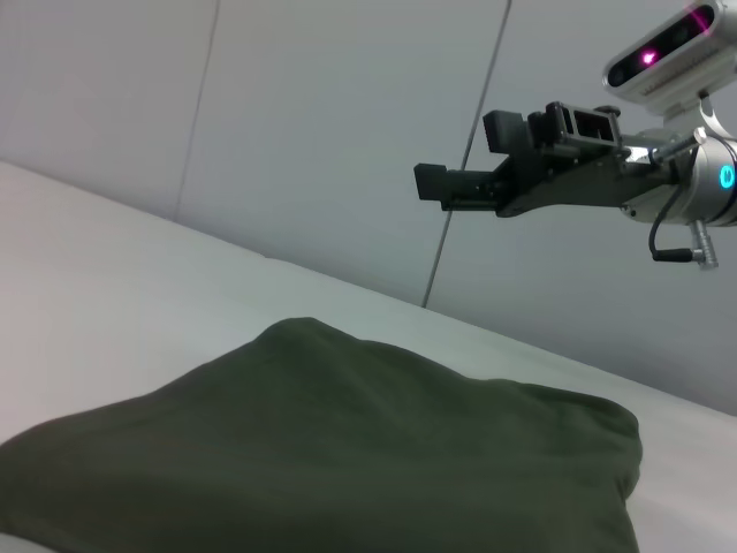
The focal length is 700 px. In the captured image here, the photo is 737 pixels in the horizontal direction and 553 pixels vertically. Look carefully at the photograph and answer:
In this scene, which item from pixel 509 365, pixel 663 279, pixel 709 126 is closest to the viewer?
pixel 709 126

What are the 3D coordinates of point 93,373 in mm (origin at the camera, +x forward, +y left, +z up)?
(395, 149, -52)

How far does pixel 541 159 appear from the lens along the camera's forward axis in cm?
31.5

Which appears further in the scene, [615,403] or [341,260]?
[341,260]

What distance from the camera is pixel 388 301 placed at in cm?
81.1

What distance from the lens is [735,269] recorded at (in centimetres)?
73.5

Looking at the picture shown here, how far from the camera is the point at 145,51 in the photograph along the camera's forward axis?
100.8 centimetres

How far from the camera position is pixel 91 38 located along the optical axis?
40.98 inches

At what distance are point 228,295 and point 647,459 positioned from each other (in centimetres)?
37.3

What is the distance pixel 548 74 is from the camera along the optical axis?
799 mm

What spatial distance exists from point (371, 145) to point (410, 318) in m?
0.257

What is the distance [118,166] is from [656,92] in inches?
32.12

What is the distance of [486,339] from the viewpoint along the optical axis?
74.5cm

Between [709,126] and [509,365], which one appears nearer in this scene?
[709,126]

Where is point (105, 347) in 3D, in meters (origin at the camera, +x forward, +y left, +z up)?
(0.439, 0.159, -0.041)

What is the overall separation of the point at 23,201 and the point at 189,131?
0.249 meters

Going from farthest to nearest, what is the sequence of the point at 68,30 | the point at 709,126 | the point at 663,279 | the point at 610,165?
the point at 68,30, the point at 663,279, the point at 709,126, the point at 610,165

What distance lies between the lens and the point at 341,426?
1.126 feet

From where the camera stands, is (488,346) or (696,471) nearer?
(696,471)

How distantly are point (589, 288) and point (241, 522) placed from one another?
0.627m

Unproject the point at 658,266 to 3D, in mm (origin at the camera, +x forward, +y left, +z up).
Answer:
(764, -320, 15)

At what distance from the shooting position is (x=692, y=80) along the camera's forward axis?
1.355ft

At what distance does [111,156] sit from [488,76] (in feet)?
1.856
